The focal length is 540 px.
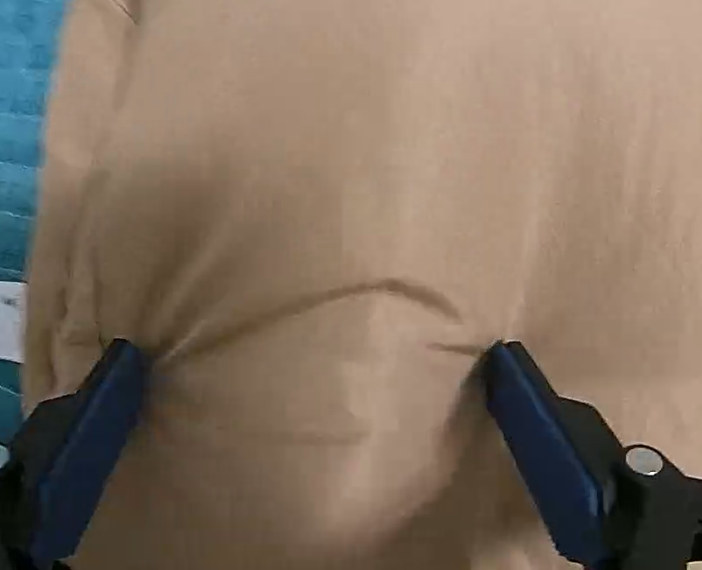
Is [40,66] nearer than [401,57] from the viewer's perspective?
No

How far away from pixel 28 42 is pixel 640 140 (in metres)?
0.215

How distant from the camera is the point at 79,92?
130mm

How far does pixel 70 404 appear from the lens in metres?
0.088

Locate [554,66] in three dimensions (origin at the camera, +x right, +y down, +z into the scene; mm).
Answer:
(53, -53, 123)

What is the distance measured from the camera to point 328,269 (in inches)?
4.32

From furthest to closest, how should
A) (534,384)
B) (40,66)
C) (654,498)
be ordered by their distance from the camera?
(40,66) → (534,384) → (654,498)

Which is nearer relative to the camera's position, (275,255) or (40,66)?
(275,255)

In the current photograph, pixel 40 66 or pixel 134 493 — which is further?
pixel 40 66

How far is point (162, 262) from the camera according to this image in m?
0.114

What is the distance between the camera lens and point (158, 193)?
0.115 meters

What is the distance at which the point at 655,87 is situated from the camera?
12.7 centimetres

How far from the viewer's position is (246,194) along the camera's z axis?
0.370 ft

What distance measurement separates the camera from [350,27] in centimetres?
11.6

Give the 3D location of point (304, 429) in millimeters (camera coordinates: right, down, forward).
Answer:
(-9, 29, 107)

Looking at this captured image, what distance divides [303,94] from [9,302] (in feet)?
0.371

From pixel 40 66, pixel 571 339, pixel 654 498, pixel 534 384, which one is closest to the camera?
pixel 654 498

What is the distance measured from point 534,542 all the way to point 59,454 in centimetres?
10.4

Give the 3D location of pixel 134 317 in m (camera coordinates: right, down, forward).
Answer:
(-0.048, 0.008, 0.115)

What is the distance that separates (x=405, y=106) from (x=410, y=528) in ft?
0.302

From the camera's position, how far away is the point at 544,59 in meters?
0.123

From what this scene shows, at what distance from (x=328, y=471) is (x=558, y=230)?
0.076 m

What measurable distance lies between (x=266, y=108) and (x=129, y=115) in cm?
3.5
